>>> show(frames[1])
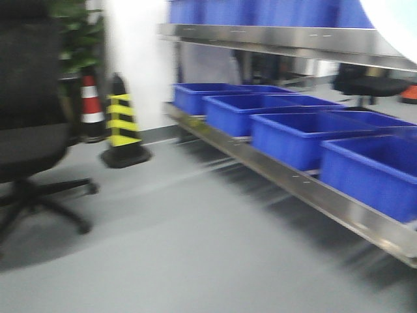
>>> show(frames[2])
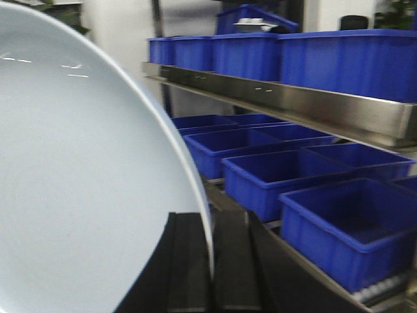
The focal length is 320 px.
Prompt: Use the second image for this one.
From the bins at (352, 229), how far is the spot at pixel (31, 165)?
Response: 141.3cm

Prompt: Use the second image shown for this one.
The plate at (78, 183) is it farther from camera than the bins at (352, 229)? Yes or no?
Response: No

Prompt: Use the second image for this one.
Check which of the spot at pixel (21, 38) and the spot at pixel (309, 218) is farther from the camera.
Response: The spot at pixel (309, 218)

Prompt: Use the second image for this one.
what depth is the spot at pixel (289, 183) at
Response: 134.1cm

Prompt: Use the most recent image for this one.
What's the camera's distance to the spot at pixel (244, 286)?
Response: 8.1cm

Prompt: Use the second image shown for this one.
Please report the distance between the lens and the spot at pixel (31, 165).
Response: 15.5cm

